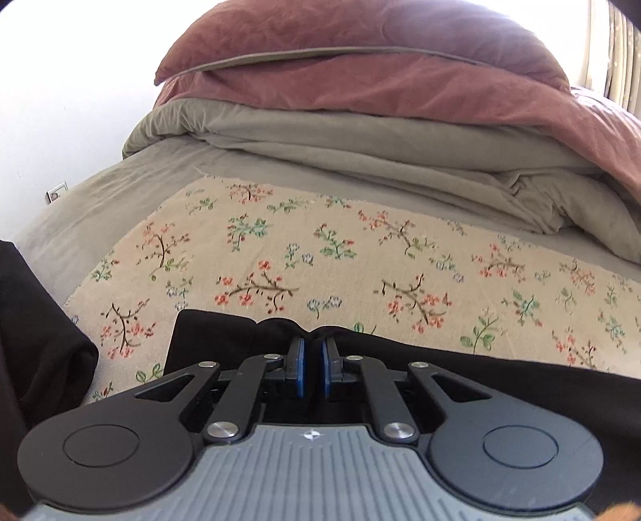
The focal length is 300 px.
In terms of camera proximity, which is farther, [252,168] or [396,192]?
[252,168]

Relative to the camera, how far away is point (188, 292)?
21.7cm

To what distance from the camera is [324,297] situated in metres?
0.212

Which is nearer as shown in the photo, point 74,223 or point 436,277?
point 436,277

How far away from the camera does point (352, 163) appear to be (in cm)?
34.8

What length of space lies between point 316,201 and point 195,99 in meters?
0.338

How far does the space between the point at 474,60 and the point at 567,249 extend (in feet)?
0.847

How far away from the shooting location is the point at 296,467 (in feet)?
0.170

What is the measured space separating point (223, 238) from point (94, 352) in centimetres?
15.0

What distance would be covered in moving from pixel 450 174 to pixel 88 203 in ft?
1.528

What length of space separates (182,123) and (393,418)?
0.563 meters

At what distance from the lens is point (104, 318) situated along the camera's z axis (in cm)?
19.7

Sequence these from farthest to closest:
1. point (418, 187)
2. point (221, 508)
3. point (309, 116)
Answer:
point (309, 116) → point (418, 187) → point (221, 508)

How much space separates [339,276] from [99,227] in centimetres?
27.4

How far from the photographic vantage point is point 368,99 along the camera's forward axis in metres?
0.322

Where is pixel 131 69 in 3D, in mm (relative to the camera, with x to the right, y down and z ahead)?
(-730, -841, 834)

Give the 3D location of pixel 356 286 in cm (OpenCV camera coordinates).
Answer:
(3.4, 0.8, 21.9)

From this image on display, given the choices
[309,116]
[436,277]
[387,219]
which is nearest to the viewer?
[436,277]

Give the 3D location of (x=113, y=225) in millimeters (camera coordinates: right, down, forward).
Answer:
(-222, -57, 282)

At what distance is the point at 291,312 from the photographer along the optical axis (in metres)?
0.204

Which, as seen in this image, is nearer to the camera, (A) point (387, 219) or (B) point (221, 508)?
(B) point (221, 508)

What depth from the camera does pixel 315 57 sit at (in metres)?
0.345

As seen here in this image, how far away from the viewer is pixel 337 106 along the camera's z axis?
0.343m
